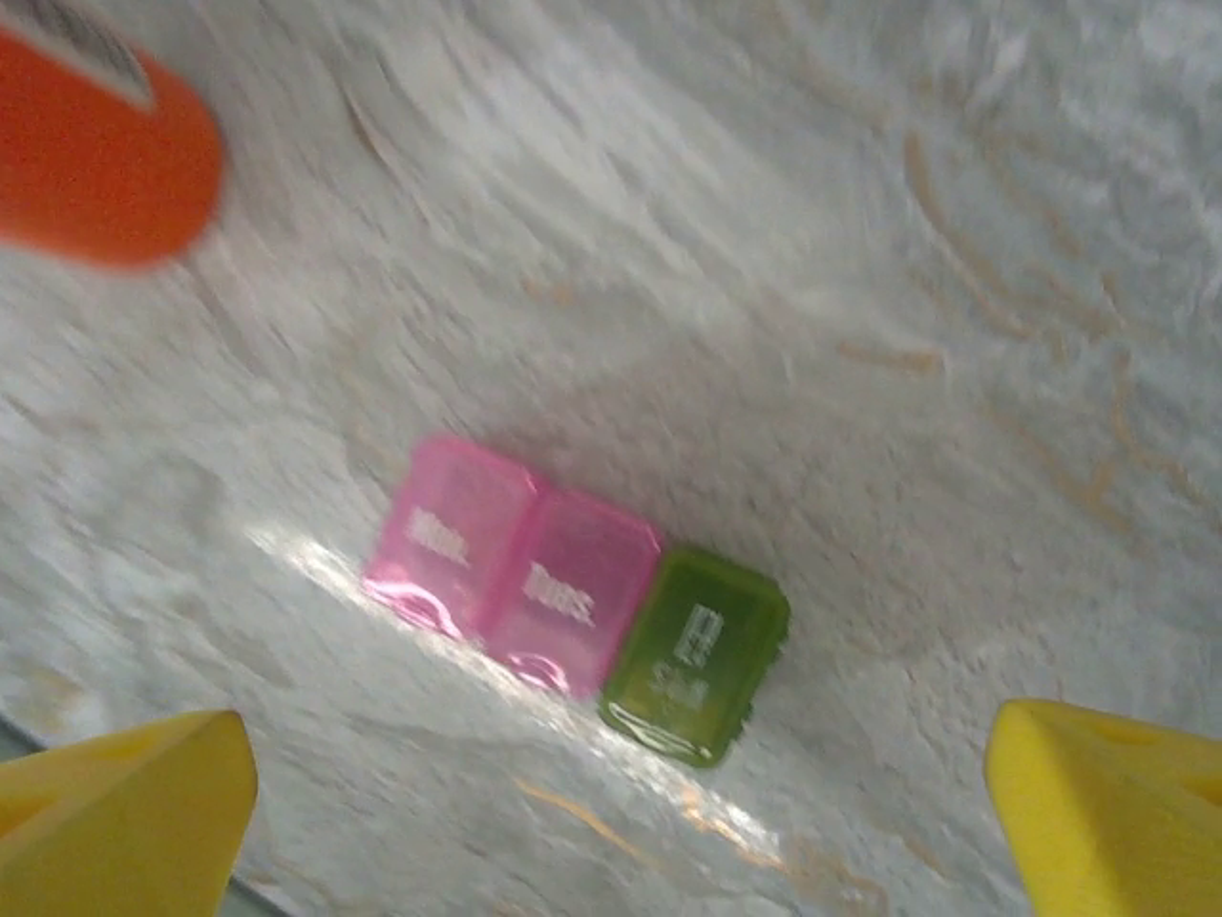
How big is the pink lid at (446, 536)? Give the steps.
True size ≈ 4.0 cm
Edges: (406, 620), (488, 452)
Size in the image = √((488 - 406)² + (620 - 452)²) = 187 px
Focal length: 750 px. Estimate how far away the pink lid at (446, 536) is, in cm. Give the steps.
Depth = focal length × true size / size in the image = 750 × 4.0 / 187 = 16.0 cm
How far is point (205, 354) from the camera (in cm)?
18.7
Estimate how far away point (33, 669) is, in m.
0.195
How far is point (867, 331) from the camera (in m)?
0.169
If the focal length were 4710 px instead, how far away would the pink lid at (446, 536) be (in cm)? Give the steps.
Depth = focal length × true size / size in the image = 4710 × 4.0 / 187 = 100.7 cm
